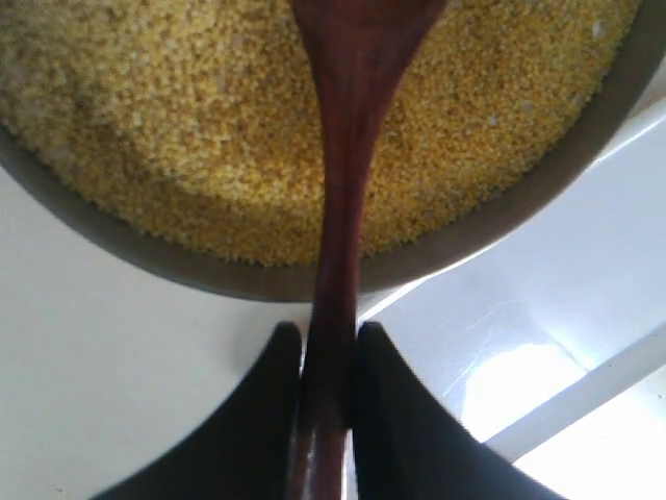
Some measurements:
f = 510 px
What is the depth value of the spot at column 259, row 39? about 11.0 cm
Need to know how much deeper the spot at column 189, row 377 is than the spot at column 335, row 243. about 12.0 cm
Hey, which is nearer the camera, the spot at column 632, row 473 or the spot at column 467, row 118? the spot at column 467, row 118
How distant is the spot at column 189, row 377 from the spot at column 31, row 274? about 7.9 cm
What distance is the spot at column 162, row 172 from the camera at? about 10.9 cm
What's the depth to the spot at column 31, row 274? about 17.9 cm
